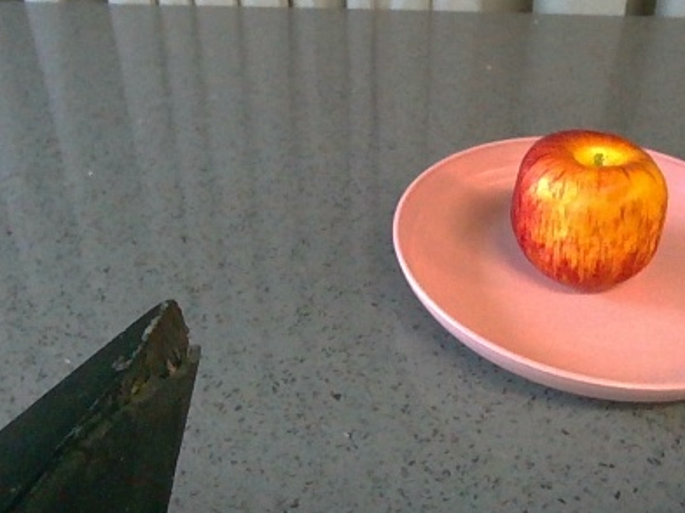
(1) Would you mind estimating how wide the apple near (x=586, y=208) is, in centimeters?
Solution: 6.8 cm
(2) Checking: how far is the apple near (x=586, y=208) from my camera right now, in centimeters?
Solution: 30.1 cm
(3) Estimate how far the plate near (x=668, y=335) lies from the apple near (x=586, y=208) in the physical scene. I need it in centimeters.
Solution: 7.0 cm
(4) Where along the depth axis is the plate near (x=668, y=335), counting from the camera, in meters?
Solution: 0.309 m
